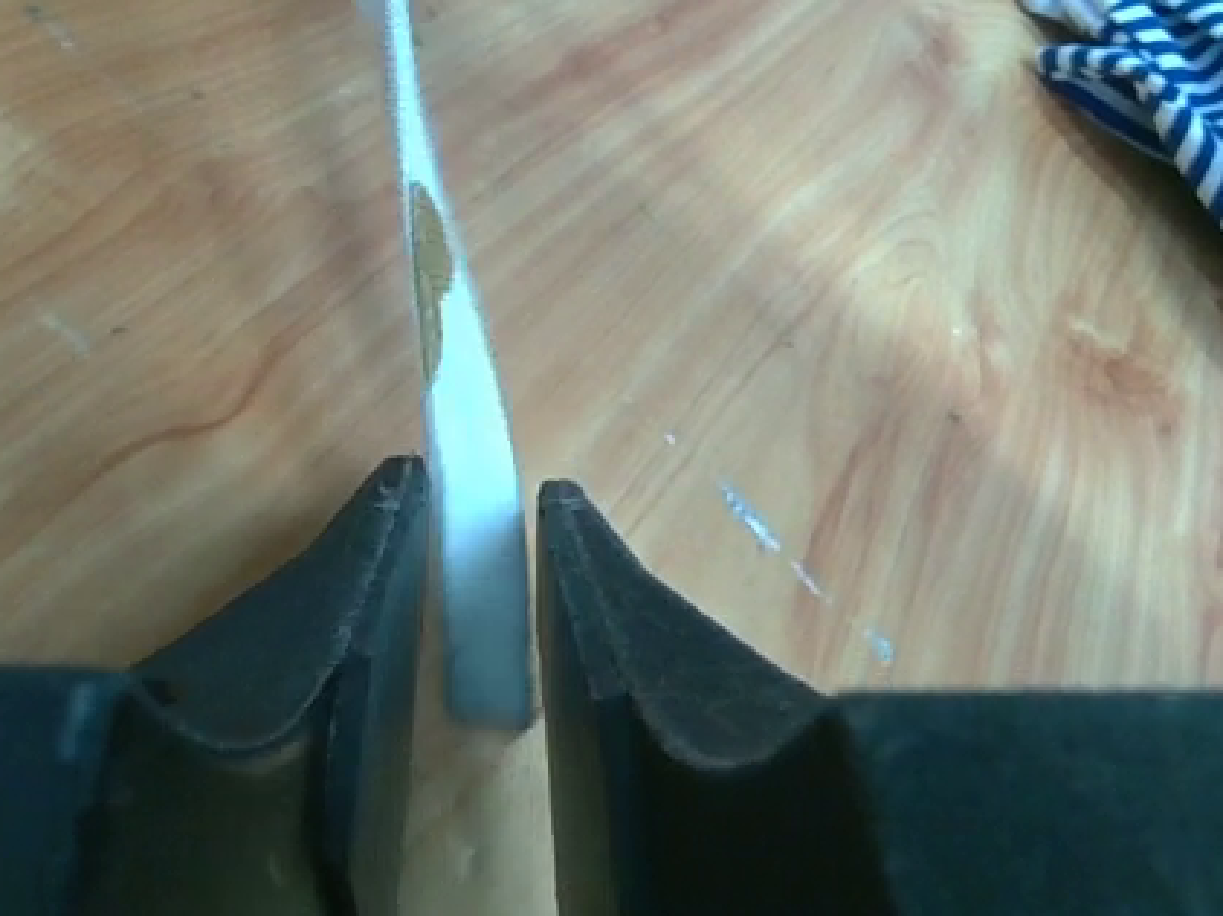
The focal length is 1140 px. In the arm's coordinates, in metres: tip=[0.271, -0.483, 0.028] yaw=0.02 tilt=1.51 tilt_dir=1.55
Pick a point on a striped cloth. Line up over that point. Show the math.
Striped cloth: pixel (1218, 91)
Spot straight below the gripper: (478, 498)
Gap right in the image ~ 0.235 m
Gap up in the image ~ 0.193 m
Image right, in the arm's axes = (cos(yaw), sin(yaw)) = (cos(0.02), sin(0.02)) = (1.000, 0.020)
Image up, in the arm's axes = (-sin(yaw), cos(yaw)) = (-0.020, 1.000)
Move = gap right * image right + gap up * image up = 0.235 * (1.000, 0.020) + 0.193 * (-0.020, 1.000) = (0.231, 0.198) m
Goal = tip + move = (0.271, -0.483) + (0.231, 0.198) = (0.502, -0.285) m
Distance to move = sqrt(0.231**2 + 0.198**2) = 0.304 m
Already lined up (within 0.02 m)? 0.304 >= 0.02, so no
